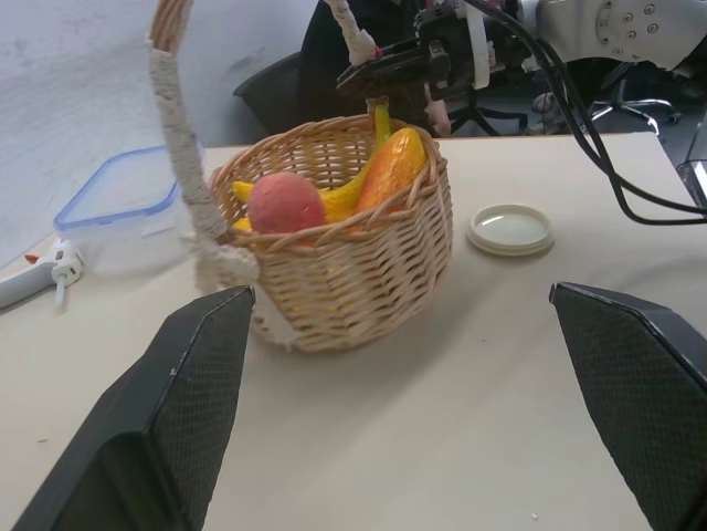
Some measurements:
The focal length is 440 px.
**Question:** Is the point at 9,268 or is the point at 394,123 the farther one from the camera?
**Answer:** The point at 9,268.

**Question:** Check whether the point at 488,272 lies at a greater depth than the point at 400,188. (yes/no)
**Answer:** Yes.

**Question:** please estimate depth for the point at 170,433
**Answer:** 61 millimetres.

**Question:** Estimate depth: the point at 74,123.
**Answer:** 633 millimetres.

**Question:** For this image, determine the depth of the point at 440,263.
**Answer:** 334 millimetres.

